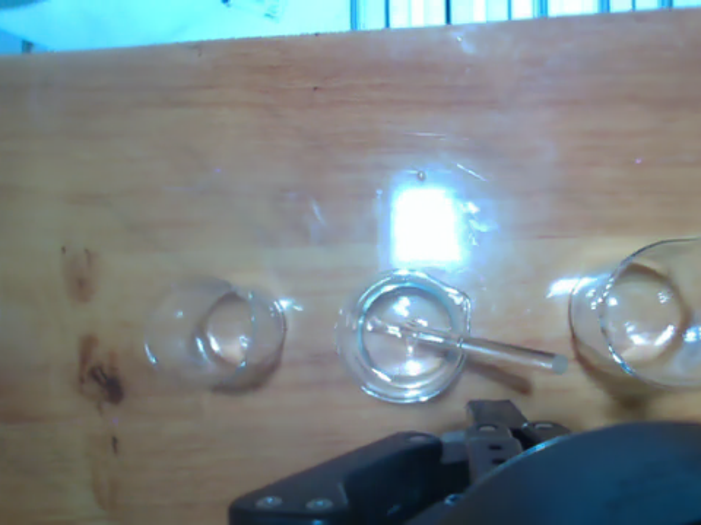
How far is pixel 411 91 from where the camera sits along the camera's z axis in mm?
501

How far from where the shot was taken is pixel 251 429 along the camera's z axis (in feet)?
1.651

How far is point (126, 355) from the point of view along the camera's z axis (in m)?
0.521

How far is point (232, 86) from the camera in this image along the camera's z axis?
52.2 cm

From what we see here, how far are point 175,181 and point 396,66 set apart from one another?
193 mm

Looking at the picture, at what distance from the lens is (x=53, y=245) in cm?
53.5

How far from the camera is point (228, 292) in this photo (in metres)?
0.512

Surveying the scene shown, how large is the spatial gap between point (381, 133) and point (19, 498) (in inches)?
15.64

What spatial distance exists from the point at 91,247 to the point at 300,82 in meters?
0.209

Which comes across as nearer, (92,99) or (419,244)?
(419,244)

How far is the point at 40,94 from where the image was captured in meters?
0.546

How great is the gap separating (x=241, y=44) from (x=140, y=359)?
25.7cm

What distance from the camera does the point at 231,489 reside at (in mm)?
502

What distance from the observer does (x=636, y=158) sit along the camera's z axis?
475 mm

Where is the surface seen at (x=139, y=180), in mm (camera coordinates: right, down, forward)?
(-166, -65, 529)

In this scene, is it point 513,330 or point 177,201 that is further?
point 177,201

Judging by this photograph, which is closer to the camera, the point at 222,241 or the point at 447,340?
the point at 447,340

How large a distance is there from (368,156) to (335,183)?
33mm

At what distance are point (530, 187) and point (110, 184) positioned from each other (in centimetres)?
32.6

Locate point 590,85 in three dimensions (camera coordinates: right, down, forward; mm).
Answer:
(177, -131, 482)

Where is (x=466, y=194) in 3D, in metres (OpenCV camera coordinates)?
(0.087, -0.051, 0.491)
